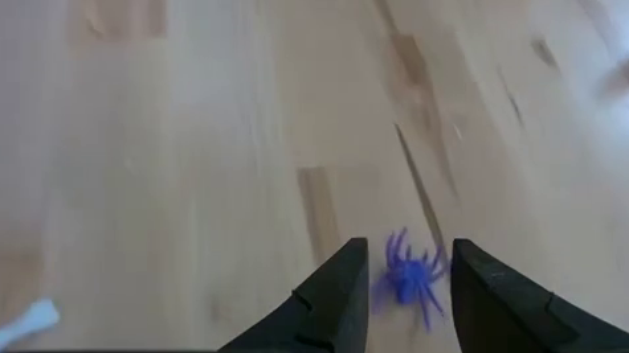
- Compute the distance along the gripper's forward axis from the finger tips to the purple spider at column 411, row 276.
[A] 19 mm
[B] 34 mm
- B
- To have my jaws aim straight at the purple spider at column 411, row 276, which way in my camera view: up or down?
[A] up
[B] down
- B
